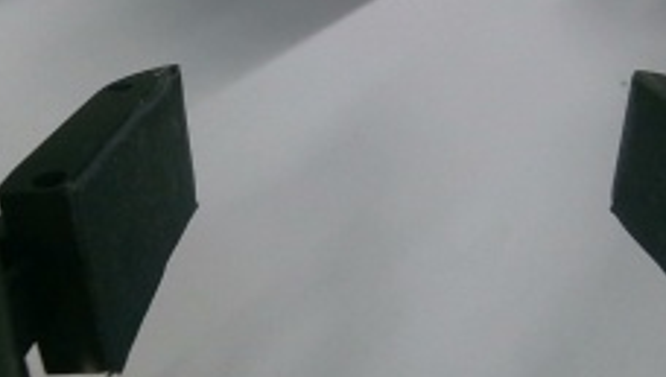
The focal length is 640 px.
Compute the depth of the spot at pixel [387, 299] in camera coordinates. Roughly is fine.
Around 17cm.
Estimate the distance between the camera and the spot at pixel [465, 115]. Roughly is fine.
Around 20cm.
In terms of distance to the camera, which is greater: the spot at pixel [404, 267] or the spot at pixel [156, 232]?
The spot at pixel [404, 267].
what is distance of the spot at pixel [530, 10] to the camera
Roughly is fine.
Around 22cm.
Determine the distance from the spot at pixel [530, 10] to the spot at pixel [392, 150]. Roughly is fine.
Around 8cm.
